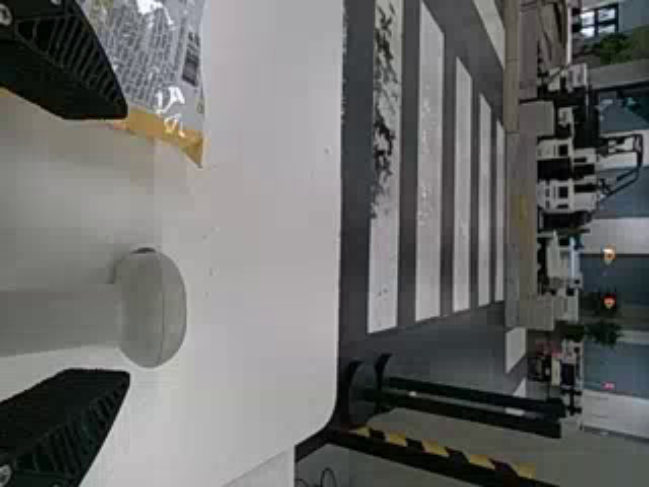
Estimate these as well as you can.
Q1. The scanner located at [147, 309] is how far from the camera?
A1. About 22.6 cm

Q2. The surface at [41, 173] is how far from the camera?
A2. About 24.2 cm

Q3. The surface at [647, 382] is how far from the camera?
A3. About 1199.4 cm

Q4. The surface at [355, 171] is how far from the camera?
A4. About 226.0 cm

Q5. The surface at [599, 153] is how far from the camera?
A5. About 921.6 cm

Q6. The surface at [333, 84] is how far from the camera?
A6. About 53.3 cm

